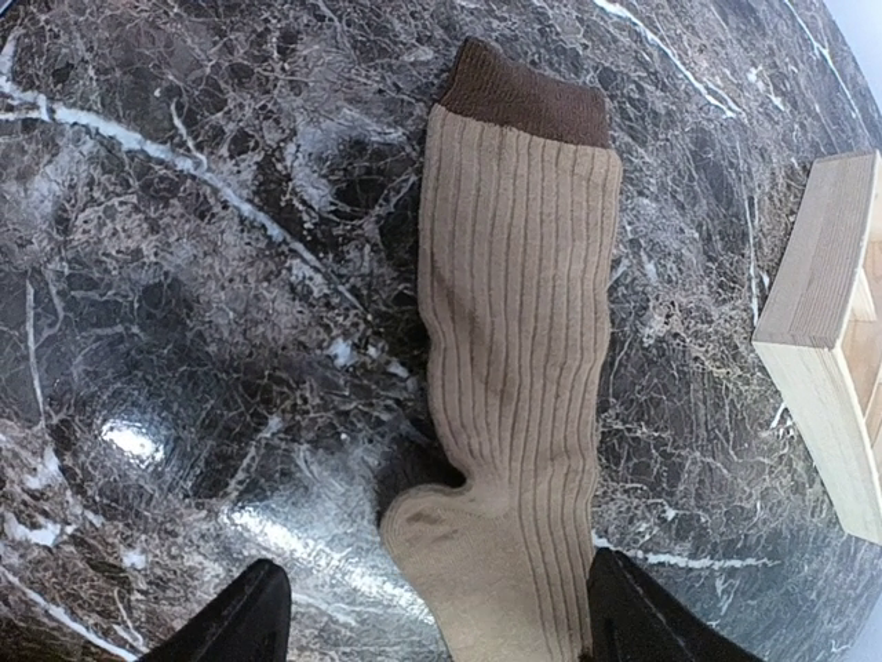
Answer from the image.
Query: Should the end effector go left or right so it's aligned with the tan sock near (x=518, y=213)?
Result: right
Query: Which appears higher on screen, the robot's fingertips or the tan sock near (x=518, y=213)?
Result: the tan sock near (x=518, y=213)
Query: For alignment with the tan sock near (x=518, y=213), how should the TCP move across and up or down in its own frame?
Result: right 2.9 cm / up 6.0 cm
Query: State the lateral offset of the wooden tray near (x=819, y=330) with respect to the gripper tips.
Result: right 19.1 cm
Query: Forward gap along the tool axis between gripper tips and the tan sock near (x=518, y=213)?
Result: 10.2 cm
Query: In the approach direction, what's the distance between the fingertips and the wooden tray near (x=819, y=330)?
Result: 10.3 cm
